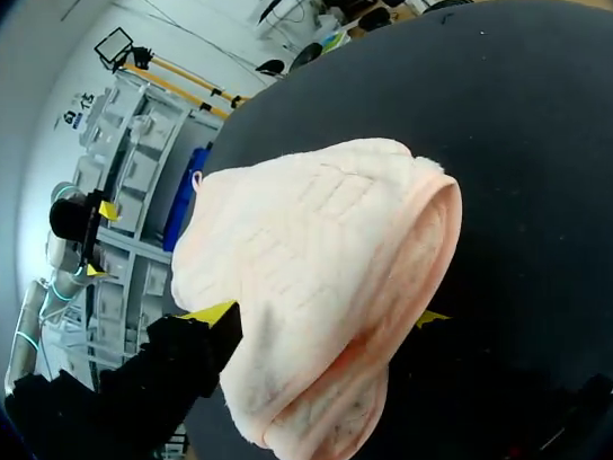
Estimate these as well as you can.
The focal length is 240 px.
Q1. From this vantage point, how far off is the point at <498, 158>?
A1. 77 mm

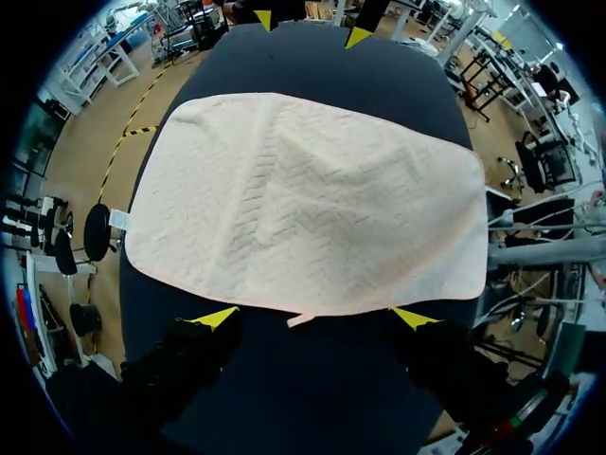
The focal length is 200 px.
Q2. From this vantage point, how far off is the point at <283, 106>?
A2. 292 mm

